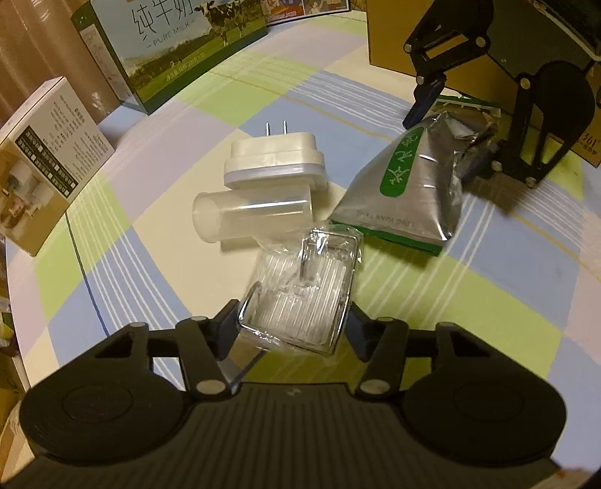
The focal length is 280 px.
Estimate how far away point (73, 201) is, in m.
0.270
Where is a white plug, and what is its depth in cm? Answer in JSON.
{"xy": [274, 162], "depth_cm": 15.9}
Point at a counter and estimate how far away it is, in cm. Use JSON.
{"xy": [150, 263], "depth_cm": 20.8}
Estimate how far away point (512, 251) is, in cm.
16.4
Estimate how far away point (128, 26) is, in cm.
22.4
